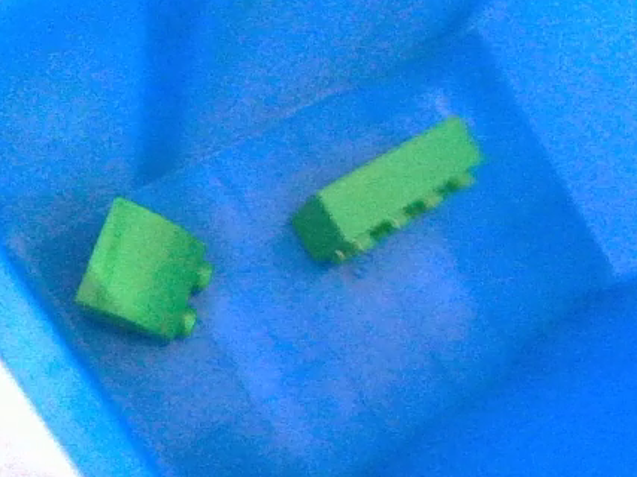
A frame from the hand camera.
[INFO] the green brick seen at [343, 219] long side (centimetres): 7.0
[INFO] the green brick seen at [343, 219] width (centimetres): 2.3
[INFO] depth to the green brick seen at [343, 219] (centimetres): 18.5
